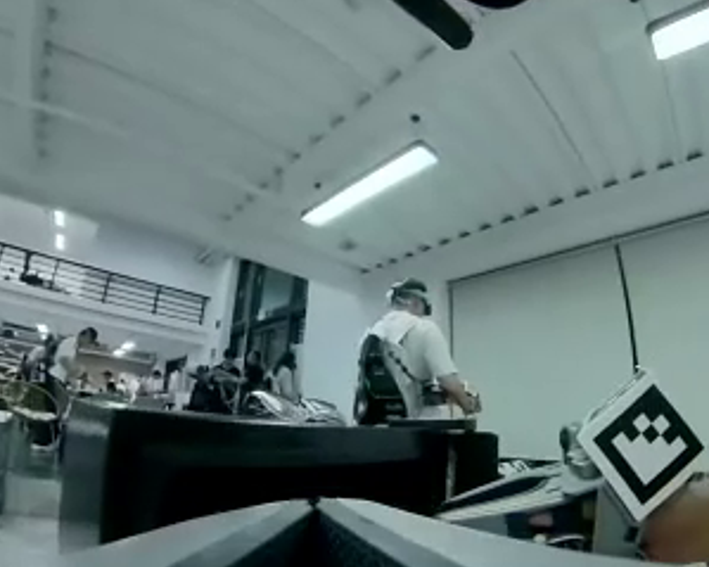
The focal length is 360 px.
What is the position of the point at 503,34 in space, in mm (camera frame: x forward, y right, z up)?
(1513, 733, 1204)

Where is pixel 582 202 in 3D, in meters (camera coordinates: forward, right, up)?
(2.982, 2.057, 0.749)

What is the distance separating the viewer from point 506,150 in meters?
2.523

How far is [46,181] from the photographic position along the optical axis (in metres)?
2.322

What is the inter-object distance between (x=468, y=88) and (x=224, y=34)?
1426 mm

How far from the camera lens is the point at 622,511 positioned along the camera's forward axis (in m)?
0.167

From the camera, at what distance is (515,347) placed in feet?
10.996

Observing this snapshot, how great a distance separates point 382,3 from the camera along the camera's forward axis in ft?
5.057

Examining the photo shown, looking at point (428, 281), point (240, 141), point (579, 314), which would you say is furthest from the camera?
point (428, 281)

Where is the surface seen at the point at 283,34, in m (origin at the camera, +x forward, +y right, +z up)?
(1.685, -0.348, 1.329)

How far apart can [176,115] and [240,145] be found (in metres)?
0.513

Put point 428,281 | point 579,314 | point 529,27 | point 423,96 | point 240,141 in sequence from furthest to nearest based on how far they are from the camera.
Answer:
1. point 428,281
2. point 579,314
3. point 240,141
4. point 423,96
5. point 529,27

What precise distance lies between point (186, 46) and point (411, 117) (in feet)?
4.705

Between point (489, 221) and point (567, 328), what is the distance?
125.6 cm

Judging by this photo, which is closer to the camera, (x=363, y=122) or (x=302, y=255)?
(x=363, y=122)

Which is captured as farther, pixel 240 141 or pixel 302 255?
pixel 302 255

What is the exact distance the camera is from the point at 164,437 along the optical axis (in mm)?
195

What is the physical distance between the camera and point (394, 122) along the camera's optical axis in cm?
218.8

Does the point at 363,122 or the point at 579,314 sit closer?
the point at 363,122

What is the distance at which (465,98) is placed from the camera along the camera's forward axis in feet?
6.891

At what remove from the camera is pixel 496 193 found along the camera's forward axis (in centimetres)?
303.0

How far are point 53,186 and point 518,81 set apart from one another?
11.532 ft

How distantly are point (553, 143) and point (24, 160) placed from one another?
4106mm
